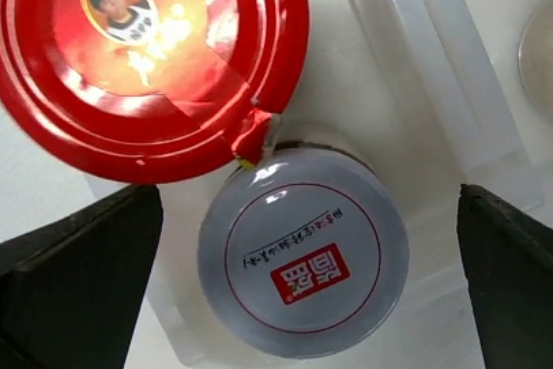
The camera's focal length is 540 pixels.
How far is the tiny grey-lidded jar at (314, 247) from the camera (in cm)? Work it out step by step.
True size ≈ 5.9 cm
Edges: (210, 303), (394, 205)
Size in pixels = sqrt((394 - 210)^2 + (303 - 205)^2) = 208 px
Depth = focal length * true size / size in pixels = 540 * 5.9 / 208 = 15.3 cm
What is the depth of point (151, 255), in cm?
14.2
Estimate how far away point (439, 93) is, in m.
0.167
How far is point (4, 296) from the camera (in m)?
0.078
